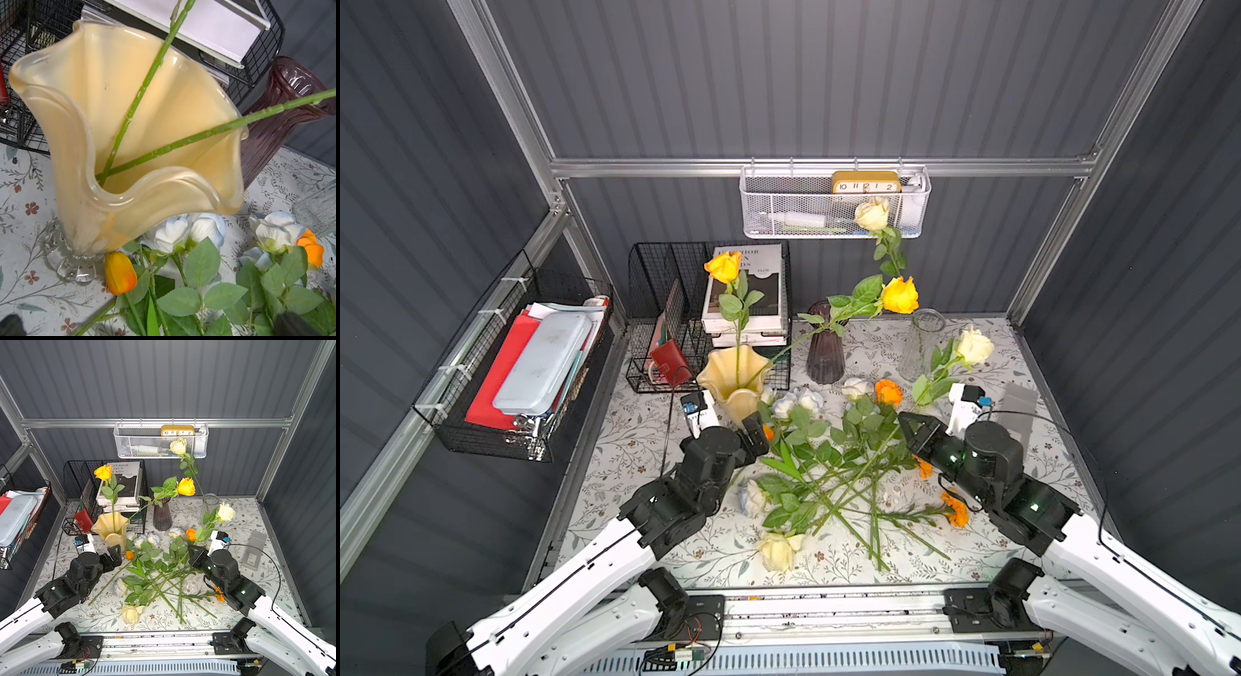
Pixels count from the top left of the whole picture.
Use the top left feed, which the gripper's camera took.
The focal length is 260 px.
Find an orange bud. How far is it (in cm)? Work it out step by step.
Position in the image: (121, 272)
Edge pixels: (106, 278), (132, 266)
Size in the image = √((132 - 106)² + (278 - 266)²) = 29 px
True size ≈ 3.1 cm
Depth = focal length · true size / size in the image = 260 · 3.1 / 29 = 27.8 cm
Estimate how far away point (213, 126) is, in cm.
19.5
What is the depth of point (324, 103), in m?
0.337
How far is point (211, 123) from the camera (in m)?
0.197
